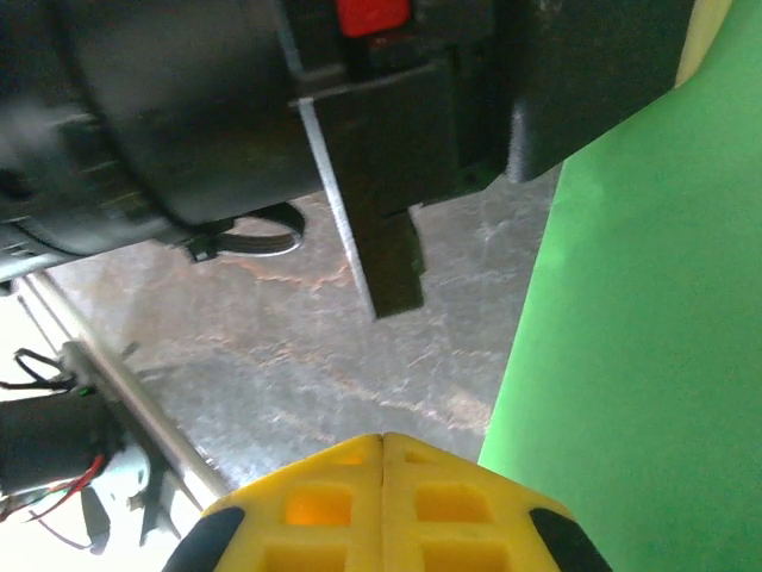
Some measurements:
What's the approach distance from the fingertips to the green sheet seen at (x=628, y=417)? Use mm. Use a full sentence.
The axial distance from the jaws to the green sheet seen at (x=628, y=417) is 20 mm.
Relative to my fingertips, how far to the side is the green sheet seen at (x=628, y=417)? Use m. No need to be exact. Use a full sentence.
The left-right offset of the green sheet seen at (x=628, y=417) with respect to the end effector is 0.06 m to the right.
